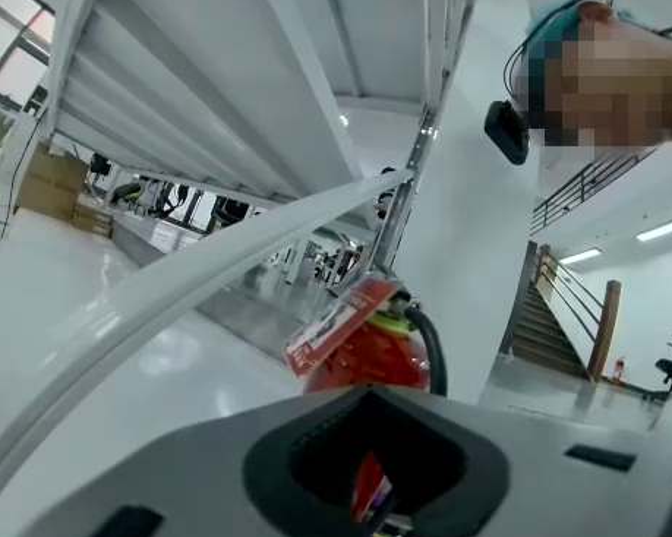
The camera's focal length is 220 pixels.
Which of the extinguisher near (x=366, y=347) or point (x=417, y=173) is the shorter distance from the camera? extinguisher near (x=366, y=347)
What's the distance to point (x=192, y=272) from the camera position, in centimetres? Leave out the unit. 9.3
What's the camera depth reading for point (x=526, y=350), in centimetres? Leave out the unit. 190.2
